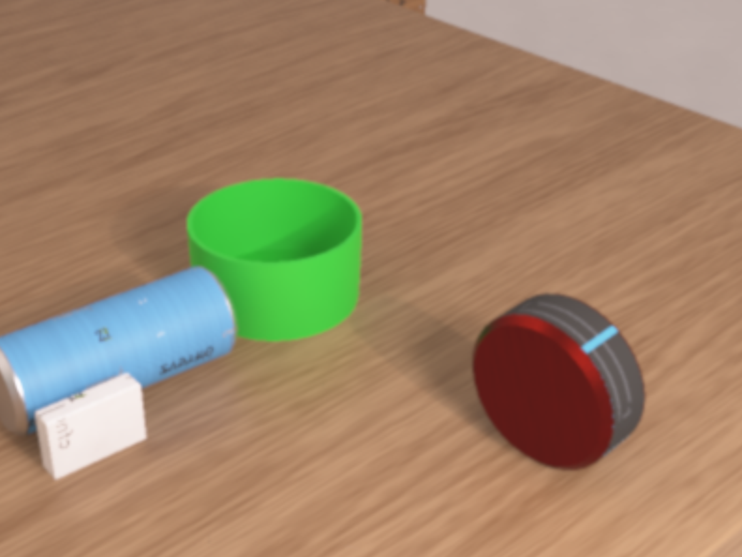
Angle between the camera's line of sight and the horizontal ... 32 deg
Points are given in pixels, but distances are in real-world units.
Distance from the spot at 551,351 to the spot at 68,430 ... 240 millimeters
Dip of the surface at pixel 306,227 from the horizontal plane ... 88 deg
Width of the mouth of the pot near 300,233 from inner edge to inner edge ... 99 millimeters
